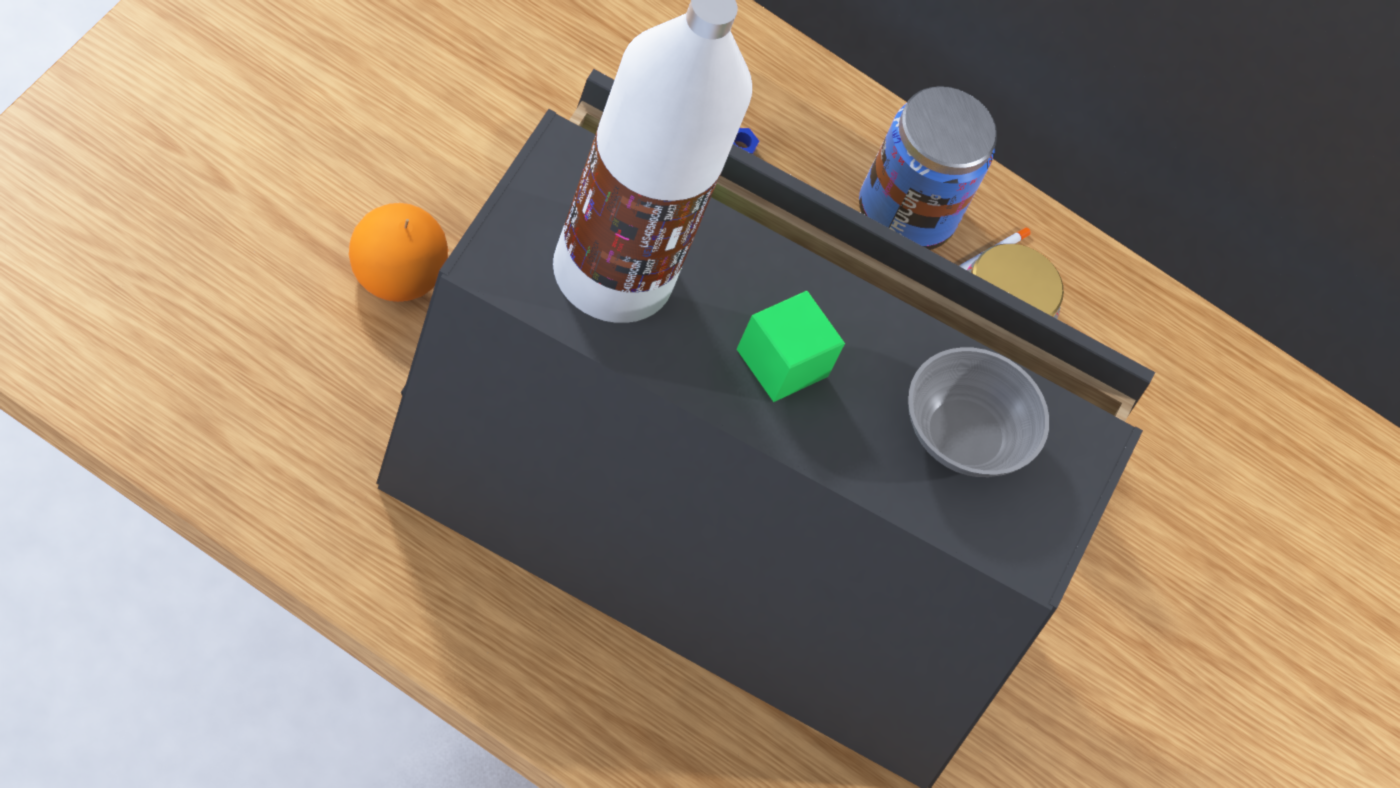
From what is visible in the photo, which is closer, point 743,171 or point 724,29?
point 724,29

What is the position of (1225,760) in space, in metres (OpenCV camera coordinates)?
(0.418, 0.291, 2.589)

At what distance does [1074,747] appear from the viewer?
256.3 centimetres

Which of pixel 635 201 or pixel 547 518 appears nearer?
pixel 635 201

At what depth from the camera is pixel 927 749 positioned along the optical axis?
2467 mm

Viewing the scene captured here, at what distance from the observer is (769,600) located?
240.9 centimetres

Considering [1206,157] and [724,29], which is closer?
[724,29]

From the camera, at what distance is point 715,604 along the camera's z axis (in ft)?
8.025

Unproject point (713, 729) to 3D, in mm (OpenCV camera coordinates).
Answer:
(10, 257, 2498)

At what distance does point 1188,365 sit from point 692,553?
1.911 ft

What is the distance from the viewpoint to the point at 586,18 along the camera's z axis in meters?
2.825

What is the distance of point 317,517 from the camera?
98.96 inches

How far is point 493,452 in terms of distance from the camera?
242.5 centimetres

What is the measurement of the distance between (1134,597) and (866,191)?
0.415m

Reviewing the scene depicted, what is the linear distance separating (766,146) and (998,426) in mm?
554

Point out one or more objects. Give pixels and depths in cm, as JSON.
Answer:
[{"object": "bottle", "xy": [654, 164], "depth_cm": 213.7}, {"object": "bowl", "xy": [978, 412], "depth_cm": 232.4}]

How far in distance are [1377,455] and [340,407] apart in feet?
2.914

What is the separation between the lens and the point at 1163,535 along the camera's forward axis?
8.811 feet
